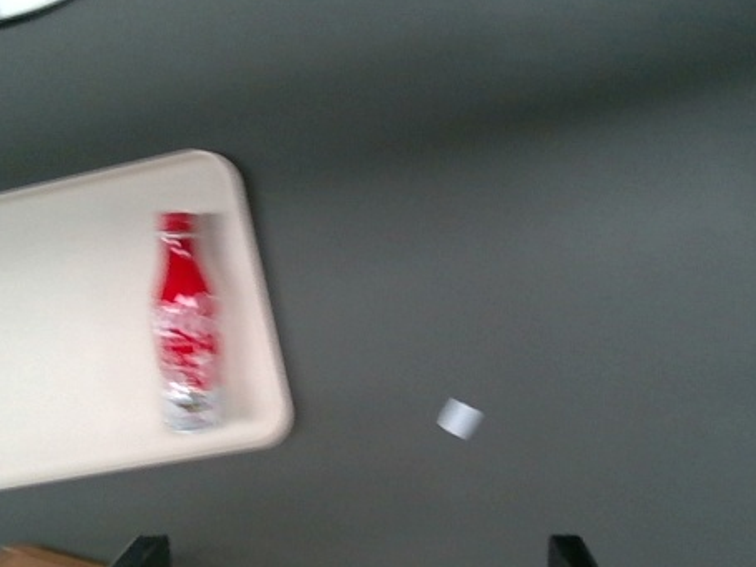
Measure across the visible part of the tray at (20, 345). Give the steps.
Actual size ≈ 27.1 cm
Edge pixels: (36, 186), (101, 473)
Size in the image = √((101 − 36)² + (473 − 186)²) = 294 px
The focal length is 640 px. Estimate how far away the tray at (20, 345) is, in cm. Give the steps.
Depth = focal length × actual size ÷ size in the image = 640 × 27.1 ÷ 294 = 59.0 cm
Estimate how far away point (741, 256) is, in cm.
54.0
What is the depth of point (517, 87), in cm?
53.5
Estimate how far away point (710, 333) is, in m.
0.55
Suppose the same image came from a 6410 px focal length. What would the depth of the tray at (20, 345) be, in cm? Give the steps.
Depth = focal length × actual size ÷ size in the image = 6410 × 27.1 ÷ 294 = 590.9 cm
